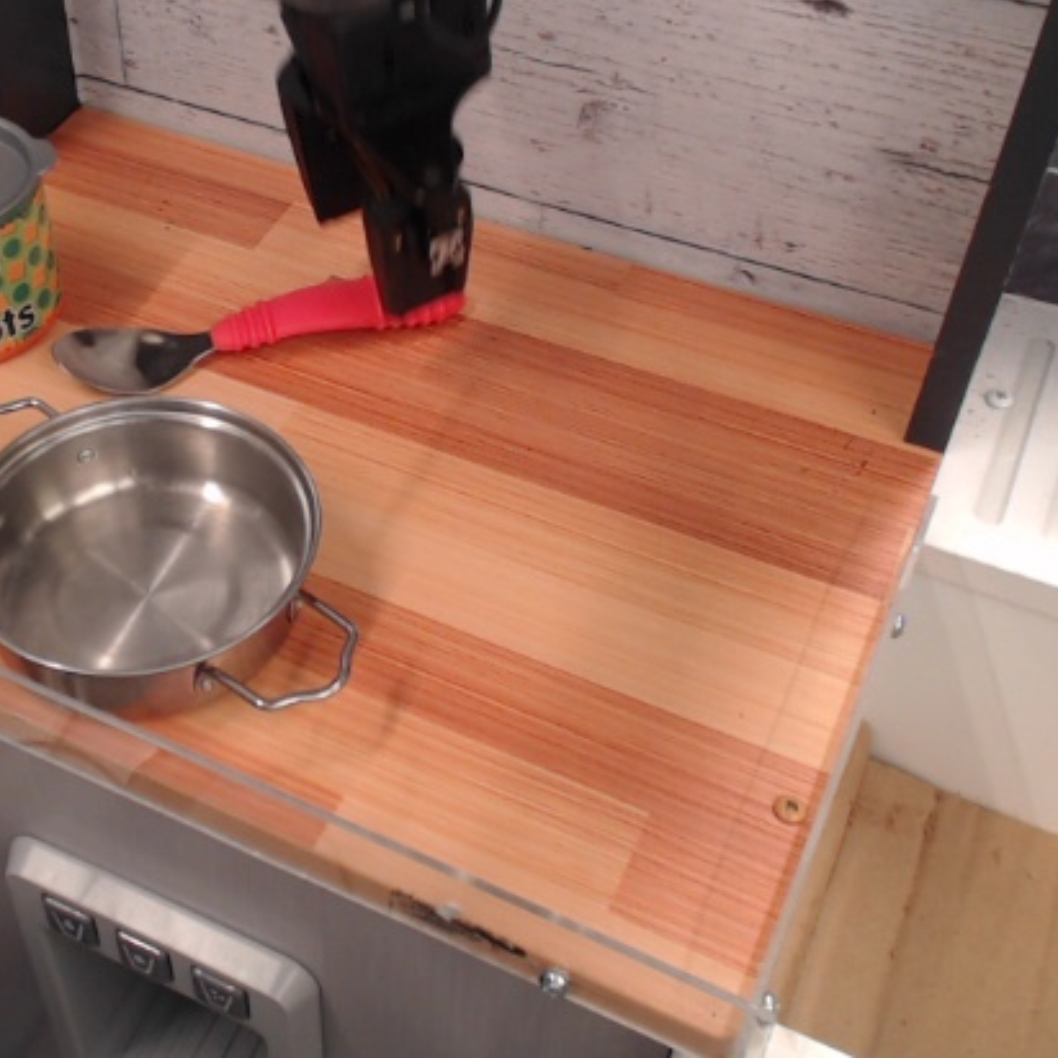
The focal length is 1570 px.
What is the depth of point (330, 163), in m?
0.504
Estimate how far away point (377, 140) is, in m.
0.435
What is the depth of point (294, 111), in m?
0.482
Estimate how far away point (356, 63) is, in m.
0.425
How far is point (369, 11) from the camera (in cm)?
41.4
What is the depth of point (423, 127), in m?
0.436
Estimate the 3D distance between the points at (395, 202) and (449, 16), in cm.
5.2
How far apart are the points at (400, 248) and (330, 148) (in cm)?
7.0
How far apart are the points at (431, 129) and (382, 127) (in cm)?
1.4
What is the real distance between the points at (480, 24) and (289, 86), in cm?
7.1
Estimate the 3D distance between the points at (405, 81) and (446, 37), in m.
0.016
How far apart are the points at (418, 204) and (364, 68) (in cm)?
4.0
